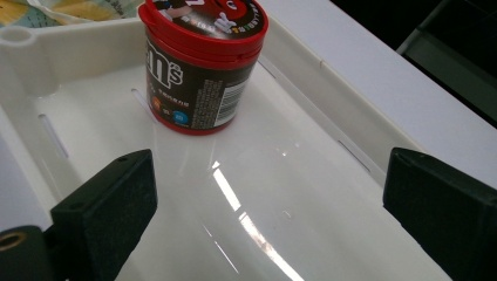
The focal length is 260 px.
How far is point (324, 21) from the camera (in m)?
0.35
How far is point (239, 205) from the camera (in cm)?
15.5
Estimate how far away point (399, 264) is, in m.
0.17
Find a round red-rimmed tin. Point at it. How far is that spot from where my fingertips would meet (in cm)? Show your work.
Where the fingertips would meet: pixel (268, 155), depth: about 11.2 cm
Round red-rimmed tin: pixel (205, 33), depth: about 11.6 cm
Forward = object depth - fingertip depth = 11.6 - 11.2 = 0.4 cm
Right of the fingertips: about -2.8 cm
Down from the fingertips: about -5.6 cm
Distance = sqrt(forward^2 + right^2 + down^2) = sqrt(0.4^2 + (-2.8)^2 + (-5.6)^2) = 6.3 cm
